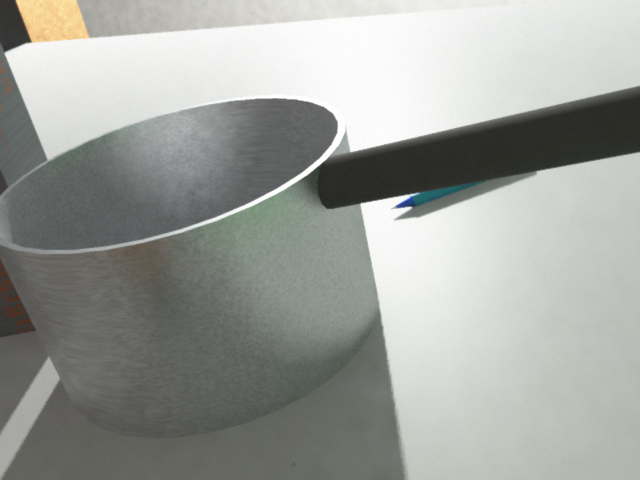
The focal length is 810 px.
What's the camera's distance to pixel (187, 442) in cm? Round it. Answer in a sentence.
Pixel (187, 442) appears at a camera distance of 34 cm.
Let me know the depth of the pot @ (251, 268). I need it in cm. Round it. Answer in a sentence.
The distance between the lens and the pot @ (251, 268) is 32 cm.
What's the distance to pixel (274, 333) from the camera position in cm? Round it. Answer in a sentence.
The distance between the lens and pixel (274, 333) is 34 cm.
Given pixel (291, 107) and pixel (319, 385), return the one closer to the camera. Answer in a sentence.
In the depth comparison of pixel (291, 107) and pixel (319, 385), the closer one is pixel (319, 385).
